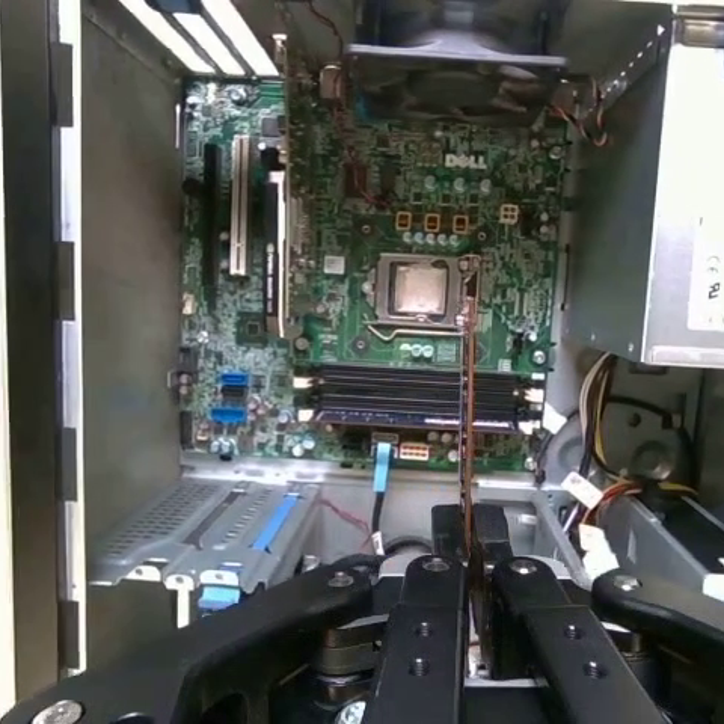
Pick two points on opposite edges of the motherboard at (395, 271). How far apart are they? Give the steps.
True span ≈ 24.3 cm
Opposite edges: (182, 258), (554, 281)
Span in pixels = sqrt((554 - 182)^2 + (281 - 258)^2) = 373 px
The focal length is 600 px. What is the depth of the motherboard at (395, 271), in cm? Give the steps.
Distance = focal length * true span / span in pixels = 600 * 24.3 / 373 = 39.1 cm
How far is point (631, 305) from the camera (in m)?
0.267
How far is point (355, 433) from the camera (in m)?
0.400
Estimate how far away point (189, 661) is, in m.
0.088
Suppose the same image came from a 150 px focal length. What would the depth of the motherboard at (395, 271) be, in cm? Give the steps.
Distance = focal length * true span / span in pixels = 150 * 24.3 / 373 = 9.8 cm
